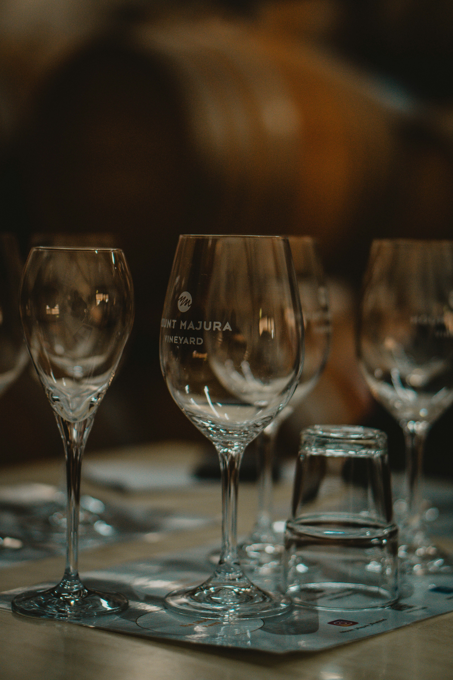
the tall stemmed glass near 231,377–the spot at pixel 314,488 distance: 98 millimeters
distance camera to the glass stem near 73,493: 776 millimeters
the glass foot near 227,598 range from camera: 767 millimeters
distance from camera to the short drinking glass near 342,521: 802 millimeters
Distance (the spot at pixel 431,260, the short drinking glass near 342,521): 196 millimeters
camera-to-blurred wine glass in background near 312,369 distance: 933 millimeters
